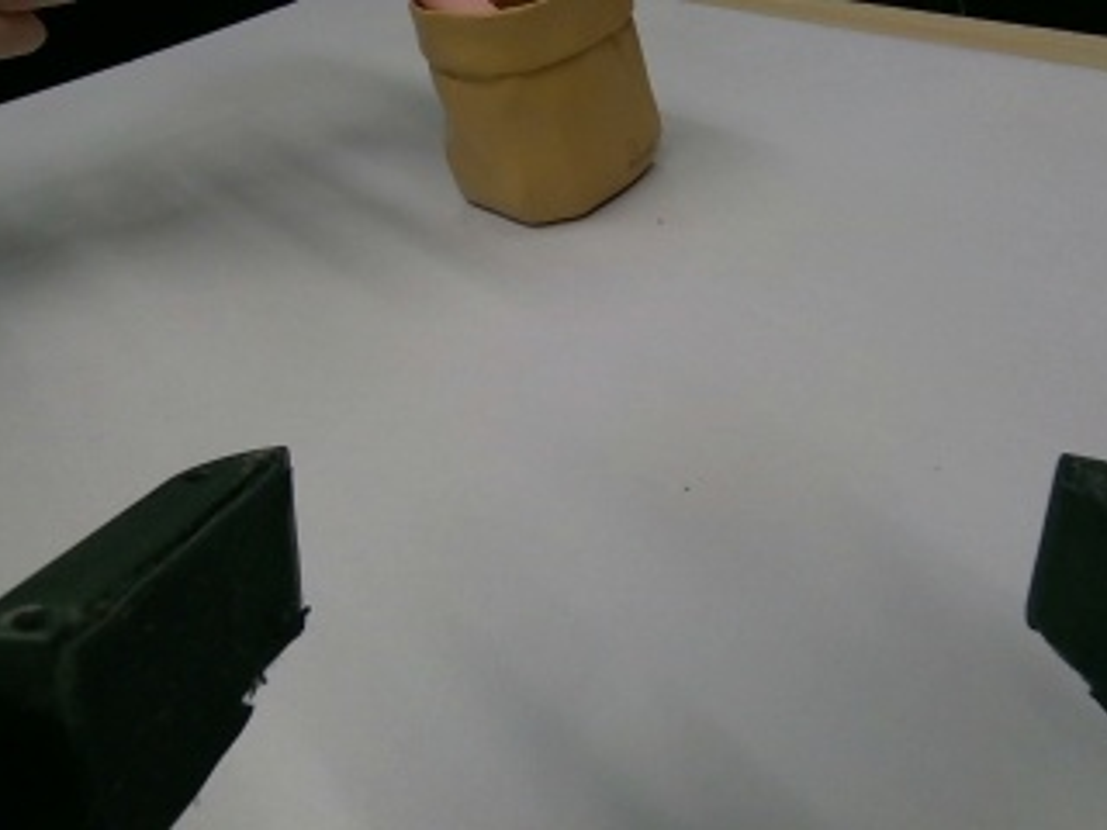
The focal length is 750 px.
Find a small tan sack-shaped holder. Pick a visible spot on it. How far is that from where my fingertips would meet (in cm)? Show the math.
Where the fingertips would meet: pixel (645, 472), depth ~ 11.2 cm
Small tan sack-shaped holder: pixel (541, 77), depth ~ 24.6 cm
Ahead = object depth - fingertip depth = 24.6 - 11.2 = 13.4 cm
Right of the fingertips ~ -2.3 cm
Down from the fingertips ~ -12.0 cm
Distance = sqrt(ahead**2 + right**2 + down**2) = sqrt(13.4**2 + (-2.3)**2 + (-12.0)**2) = 18.1 cm
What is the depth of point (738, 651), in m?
0.158
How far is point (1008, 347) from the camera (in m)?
0.208
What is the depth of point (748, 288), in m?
0.242
